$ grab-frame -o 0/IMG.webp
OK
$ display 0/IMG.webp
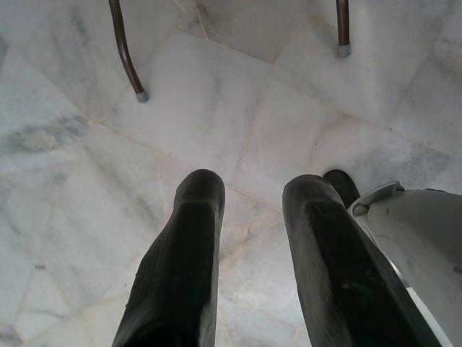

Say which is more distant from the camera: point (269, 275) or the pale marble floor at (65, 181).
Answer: The pale marble floor at (65, 181)
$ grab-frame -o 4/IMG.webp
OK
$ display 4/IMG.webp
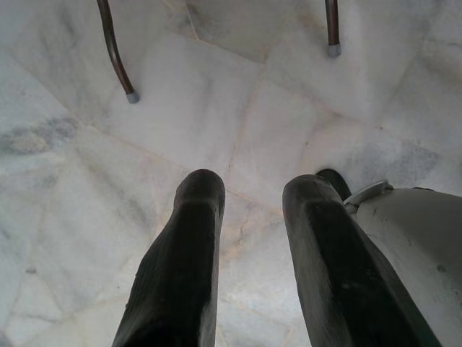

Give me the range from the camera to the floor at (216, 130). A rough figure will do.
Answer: 650 millimetres
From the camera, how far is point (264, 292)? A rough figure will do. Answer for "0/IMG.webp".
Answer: 645 millimetres
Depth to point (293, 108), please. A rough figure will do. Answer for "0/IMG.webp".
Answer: 618 millimetres
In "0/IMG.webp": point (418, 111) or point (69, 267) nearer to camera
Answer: Point (418, 111)
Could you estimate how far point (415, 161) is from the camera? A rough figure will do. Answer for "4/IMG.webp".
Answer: 579 millimetres
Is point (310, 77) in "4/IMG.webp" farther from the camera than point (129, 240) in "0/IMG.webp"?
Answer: No
